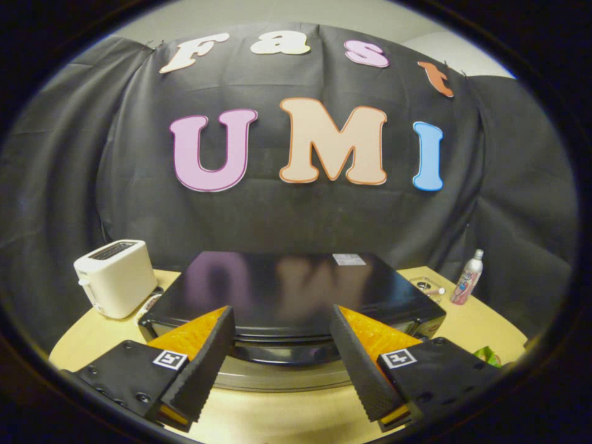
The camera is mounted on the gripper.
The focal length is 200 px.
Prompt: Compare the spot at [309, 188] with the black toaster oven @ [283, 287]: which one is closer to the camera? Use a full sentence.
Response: From the camera's viewpoint, the closer of the spot at [309, 188] and the black toaster oven @ [283, 287] is the black toaster oven @ [283, 287].

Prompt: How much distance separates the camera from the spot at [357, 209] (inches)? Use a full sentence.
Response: The spot at [357, 209] sits 25.1 in from the camera.

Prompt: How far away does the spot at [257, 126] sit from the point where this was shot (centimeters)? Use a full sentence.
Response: The spot at [257, 126] sits 54.5 cm from the camera.

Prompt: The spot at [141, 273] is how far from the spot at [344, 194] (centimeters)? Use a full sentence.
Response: The distance from the spot at [344, 194] to the spot at [141, 273] is 63.5 cm.

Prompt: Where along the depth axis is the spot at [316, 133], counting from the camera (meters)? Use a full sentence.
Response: The range from the camera to the spot at [316, 133] is 0.561 m.

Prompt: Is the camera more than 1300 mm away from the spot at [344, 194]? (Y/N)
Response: N.

